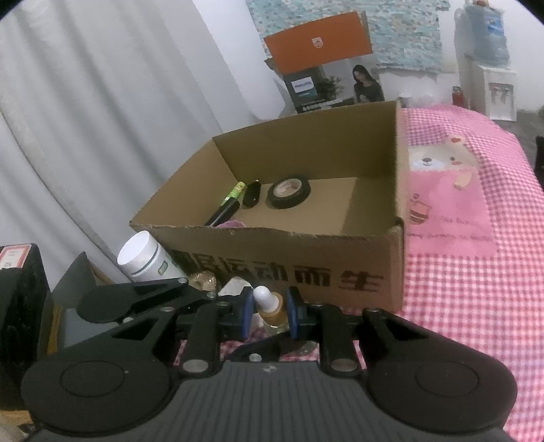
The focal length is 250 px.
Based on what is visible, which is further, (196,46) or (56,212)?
(196,46)

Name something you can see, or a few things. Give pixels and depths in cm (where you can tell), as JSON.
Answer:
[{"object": "small dropper bottle", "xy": [270, 308], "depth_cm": 13.2}, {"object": "black case", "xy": [20, 306]}, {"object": "white block", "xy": [235, 287]}, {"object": "cardboard box", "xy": [305, 268], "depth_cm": 19.5}, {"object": "white jar", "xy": [146, 255], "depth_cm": 24.8}, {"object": "green-tipped marker", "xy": [226, 204], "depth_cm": 40.4}]

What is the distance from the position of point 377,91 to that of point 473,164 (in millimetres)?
867

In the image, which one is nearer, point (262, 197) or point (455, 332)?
point (455, 332)

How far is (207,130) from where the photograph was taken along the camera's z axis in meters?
1.36

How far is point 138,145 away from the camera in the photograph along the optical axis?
1.08 meters

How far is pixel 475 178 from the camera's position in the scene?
0.817ft

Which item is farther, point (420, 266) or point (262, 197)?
point (262, 197)

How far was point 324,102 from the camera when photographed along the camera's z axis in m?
1.04

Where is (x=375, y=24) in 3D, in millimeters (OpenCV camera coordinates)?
(642, -1267, 1064)

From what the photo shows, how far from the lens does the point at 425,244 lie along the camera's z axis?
0.758 ft

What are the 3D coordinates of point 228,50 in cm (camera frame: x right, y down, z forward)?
(-23.9, -102.2, 115.1)

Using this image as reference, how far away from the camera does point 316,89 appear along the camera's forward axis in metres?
1.00

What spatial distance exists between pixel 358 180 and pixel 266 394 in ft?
1.12

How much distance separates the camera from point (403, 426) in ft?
0.11

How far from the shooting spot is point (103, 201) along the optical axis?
969mm

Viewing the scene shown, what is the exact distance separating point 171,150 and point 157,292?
124.5 cm

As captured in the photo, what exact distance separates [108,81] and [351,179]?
1.20 m
